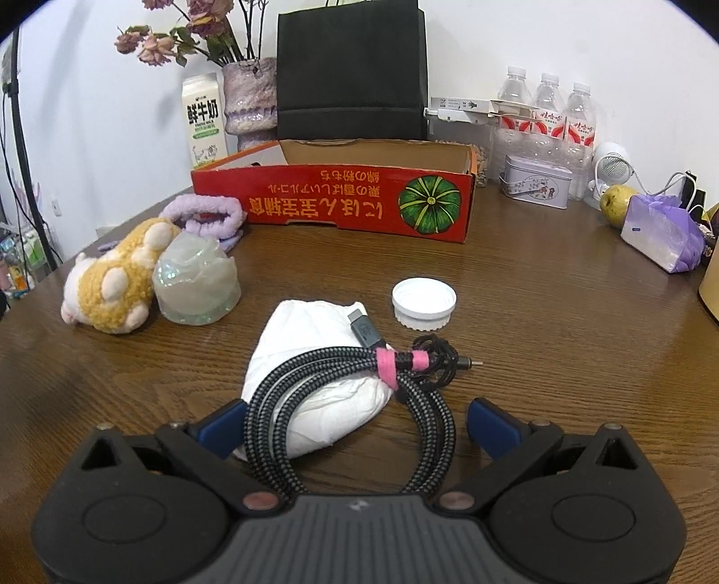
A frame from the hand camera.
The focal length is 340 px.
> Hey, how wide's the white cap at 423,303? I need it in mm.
My estimate is 40mm.
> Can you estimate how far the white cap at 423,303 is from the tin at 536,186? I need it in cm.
37.4cm or so.
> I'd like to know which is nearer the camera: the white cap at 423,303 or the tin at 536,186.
It's the white cap.
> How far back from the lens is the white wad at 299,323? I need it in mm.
Depth: 198mm.
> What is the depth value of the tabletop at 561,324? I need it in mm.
Its depth is about 213mm.
